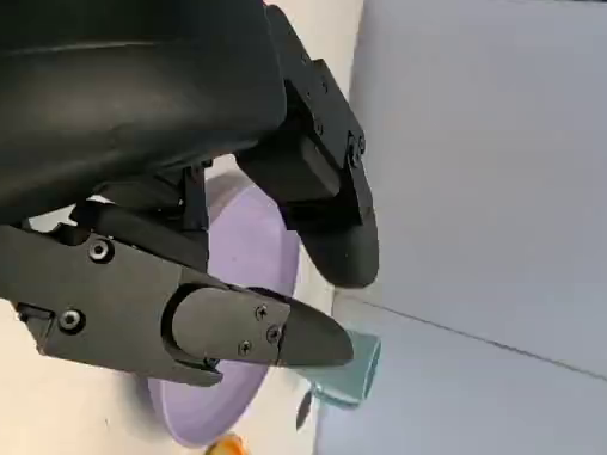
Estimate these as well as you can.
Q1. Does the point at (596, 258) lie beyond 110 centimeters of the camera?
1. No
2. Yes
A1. 1. No

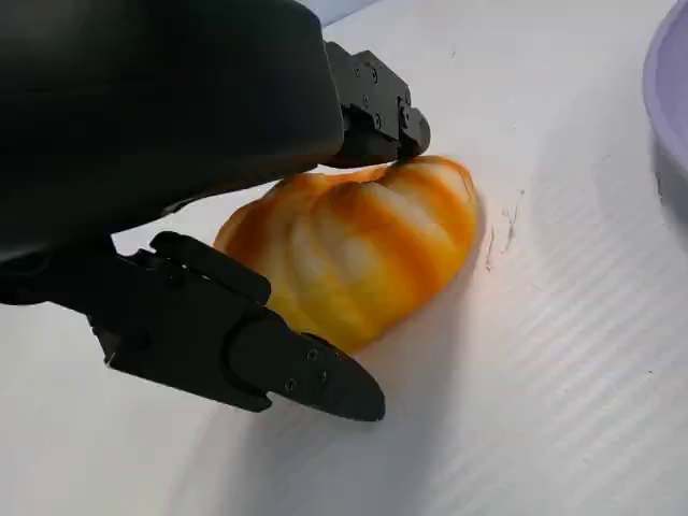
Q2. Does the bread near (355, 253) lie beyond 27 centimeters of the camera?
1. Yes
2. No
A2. 2. No

